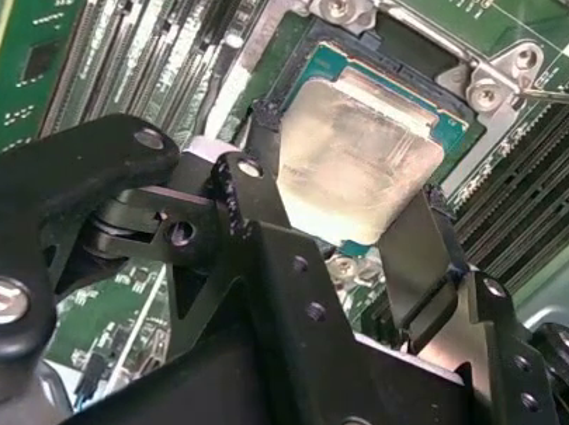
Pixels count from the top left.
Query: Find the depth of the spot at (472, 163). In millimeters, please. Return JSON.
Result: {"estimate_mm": 162}
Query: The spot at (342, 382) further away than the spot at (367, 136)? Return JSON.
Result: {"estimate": false}
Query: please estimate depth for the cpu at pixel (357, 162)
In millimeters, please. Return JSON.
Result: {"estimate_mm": 144}
